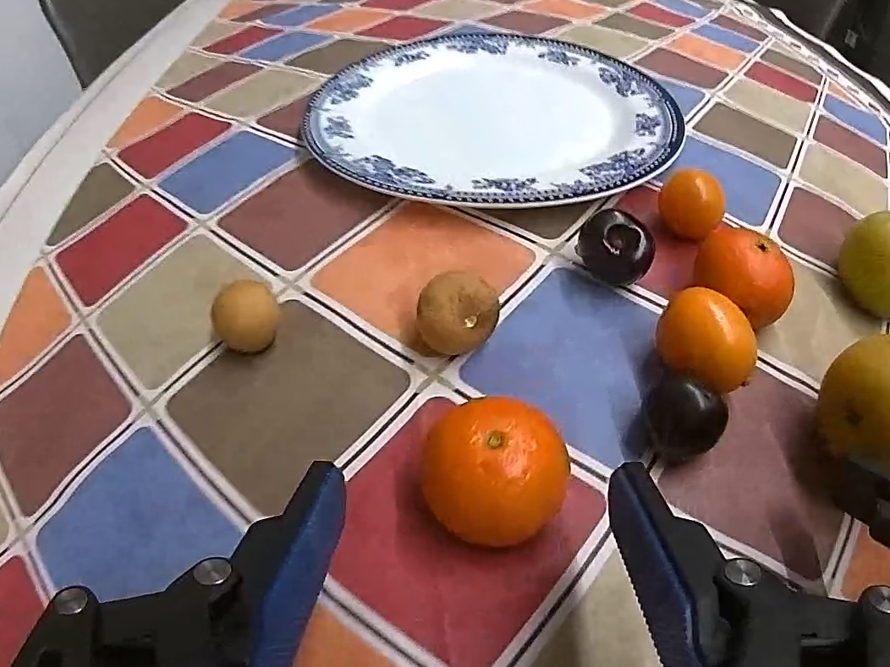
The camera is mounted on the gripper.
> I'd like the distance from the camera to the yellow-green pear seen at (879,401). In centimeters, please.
Relative to the camera, the yellow-green pear seen at (879,401) sits at a depth of 12 centimeters.
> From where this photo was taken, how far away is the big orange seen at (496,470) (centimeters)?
Seen from the camera, the big orange seen at (496,470) lies at a depth of 12 centimeters.
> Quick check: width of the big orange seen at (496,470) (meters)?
To fit around the big orange seen at (496,470), the fingers should spread 0.04 meters.
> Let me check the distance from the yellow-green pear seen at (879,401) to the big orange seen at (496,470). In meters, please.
In the real scene, the yellow-green pear seen at (879,401) and the big orange seen at (496,470) are separated by 0.12 meters, point to point.
